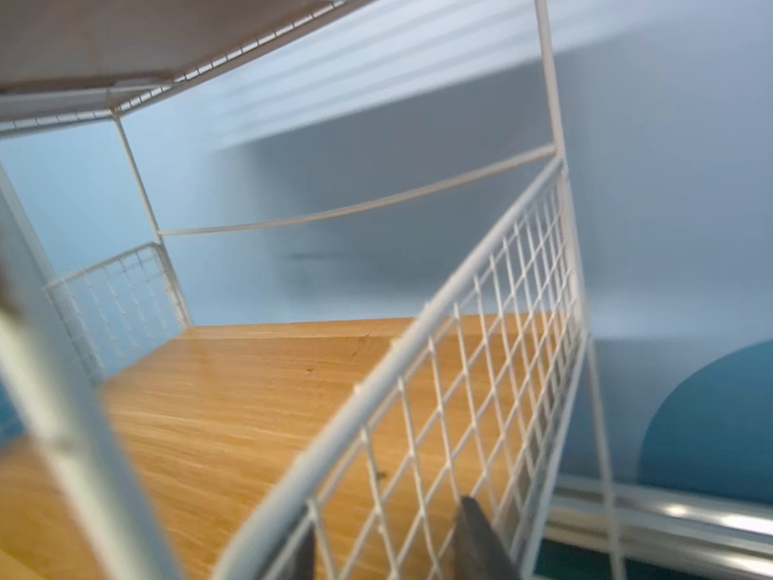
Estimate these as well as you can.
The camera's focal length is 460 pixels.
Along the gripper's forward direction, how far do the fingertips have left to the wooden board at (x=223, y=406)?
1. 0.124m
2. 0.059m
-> 1
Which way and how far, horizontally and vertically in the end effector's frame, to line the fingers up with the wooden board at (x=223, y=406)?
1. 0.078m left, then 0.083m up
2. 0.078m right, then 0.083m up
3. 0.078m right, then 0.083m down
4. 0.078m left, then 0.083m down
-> 4
